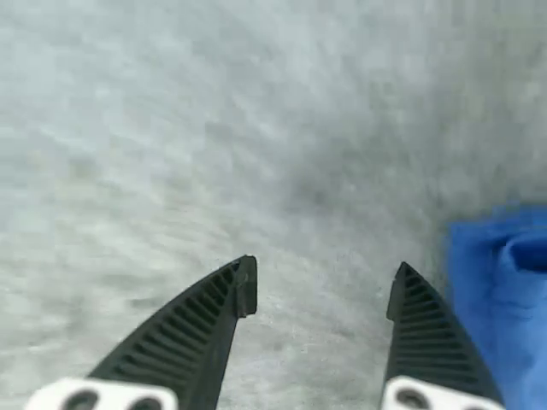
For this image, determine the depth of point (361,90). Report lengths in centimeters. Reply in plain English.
Point (361,90) lies at roughly 13.2 centimeters from the camera.
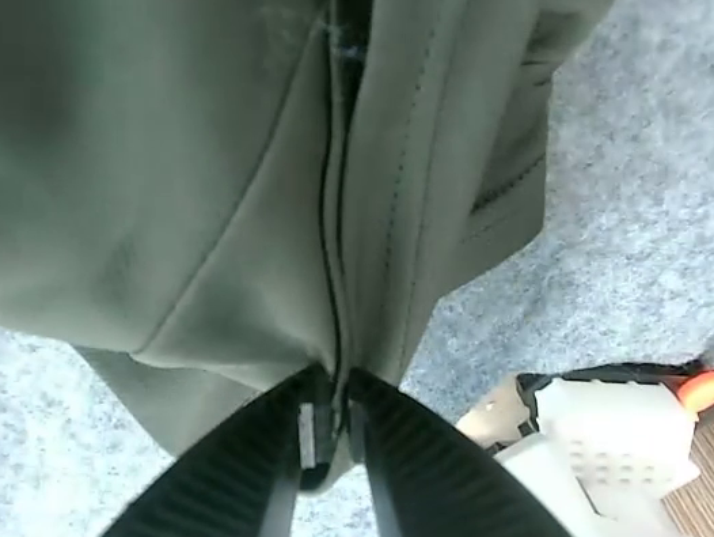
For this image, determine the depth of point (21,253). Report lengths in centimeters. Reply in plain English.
Point (21,253) lies at roughly 13.2 centimeters from the camera.
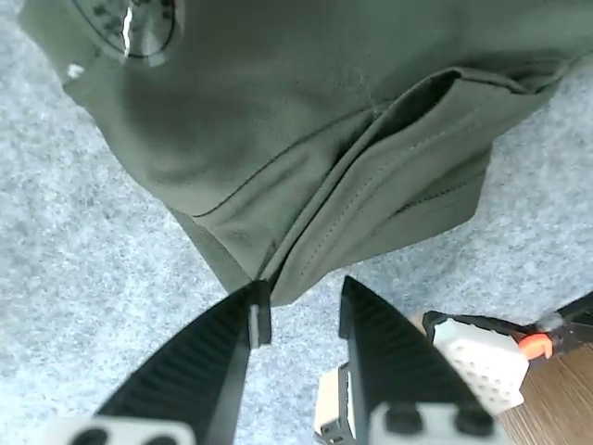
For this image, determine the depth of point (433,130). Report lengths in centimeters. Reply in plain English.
Point (433,130) lies at roughly 15.5 centimeters from the camera.
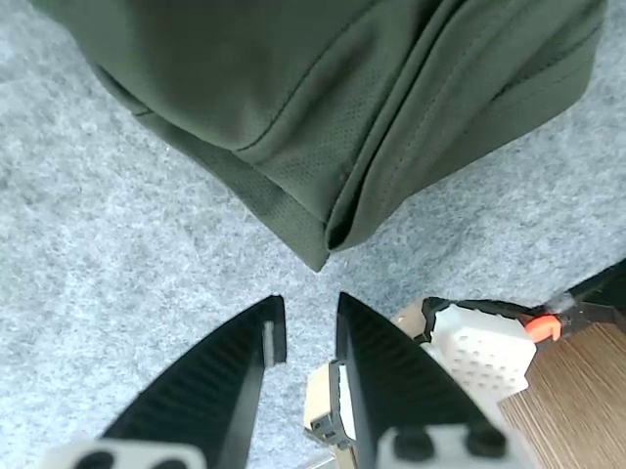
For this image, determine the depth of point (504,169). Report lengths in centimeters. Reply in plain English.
Point (504,169) lies at roughly 16.7 centimeters from the camera.
